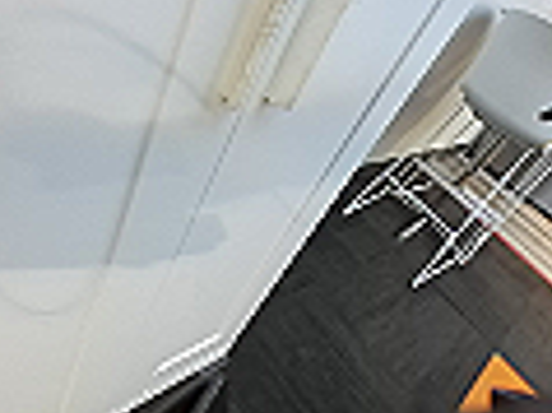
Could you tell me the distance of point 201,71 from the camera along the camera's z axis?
1.289ft

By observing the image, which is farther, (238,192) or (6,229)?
(238,192)

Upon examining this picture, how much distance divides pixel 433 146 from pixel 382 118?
7.835ft

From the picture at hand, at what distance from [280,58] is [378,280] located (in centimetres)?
151.9

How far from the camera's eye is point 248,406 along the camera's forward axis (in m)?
1.150

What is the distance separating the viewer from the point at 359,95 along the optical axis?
62.8 centimetres

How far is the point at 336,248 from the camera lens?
72.74 inches

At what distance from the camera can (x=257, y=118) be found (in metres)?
0.506

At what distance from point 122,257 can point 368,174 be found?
2.117 m

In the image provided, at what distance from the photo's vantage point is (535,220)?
3.131m

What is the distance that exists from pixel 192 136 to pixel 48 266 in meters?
0.210

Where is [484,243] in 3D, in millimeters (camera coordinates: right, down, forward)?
(1263, 225, 2500)

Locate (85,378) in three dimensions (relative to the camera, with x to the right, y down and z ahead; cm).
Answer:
(-33.4, 30.2, 71.9)

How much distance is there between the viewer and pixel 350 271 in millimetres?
1766

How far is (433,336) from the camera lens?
1.686 meters

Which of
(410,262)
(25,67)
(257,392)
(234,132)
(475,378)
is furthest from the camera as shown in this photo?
(410,262)

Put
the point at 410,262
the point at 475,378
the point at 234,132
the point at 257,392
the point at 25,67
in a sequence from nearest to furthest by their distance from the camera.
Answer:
1. the point at 25,67
2. the point at 234,132
3. the point at 257,392
4. the point at 475,378
5. the point at 410,262

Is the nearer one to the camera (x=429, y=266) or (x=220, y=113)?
(x=220, y=113)

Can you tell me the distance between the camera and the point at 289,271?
1608mm

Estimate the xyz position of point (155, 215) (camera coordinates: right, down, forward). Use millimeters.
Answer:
(-148, 12, 511)

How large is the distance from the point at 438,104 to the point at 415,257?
0.924 meters

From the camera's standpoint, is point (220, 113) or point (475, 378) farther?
point (475, 378)

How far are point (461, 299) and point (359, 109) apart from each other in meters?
1.623
